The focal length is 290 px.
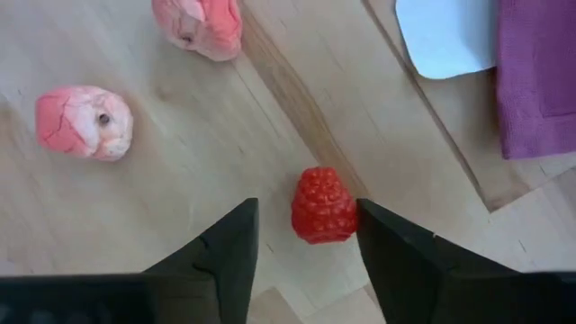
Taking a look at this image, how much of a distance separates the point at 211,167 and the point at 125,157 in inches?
1.37

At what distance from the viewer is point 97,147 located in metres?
0.100

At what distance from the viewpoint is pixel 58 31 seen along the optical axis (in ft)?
0.356

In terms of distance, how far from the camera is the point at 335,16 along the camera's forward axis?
0.101 meters

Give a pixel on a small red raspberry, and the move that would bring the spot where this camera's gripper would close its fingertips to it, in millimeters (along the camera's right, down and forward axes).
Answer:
(321, 206), offset (0, -4, -13)

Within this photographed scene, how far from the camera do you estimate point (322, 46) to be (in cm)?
10.3

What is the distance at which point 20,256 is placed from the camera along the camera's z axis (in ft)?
0.412

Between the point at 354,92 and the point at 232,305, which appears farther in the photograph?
the point at 354,92

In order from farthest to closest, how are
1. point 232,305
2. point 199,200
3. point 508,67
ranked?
1. point 199,200
2. point 508,67
3. point 232,305

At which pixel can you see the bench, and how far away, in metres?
[180, 180], 0.115 metres

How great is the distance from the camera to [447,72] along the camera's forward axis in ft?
0.325

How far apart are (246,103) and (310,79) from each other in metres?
0.025

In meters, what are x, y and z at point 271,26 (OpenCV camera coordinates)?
(-0.006, -0.048, 0.103)

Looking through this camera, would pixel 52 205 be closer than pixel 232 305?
No

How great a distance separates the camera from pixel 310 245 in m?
0.116

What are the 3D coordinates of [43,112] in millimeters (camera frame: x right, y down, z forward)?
(-81, -16, 96)

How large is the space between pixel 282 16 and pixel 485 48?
2.73 inches

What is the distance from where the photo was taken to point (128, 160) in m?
0.115

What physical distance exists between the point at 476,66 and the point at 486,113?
0.018 meters
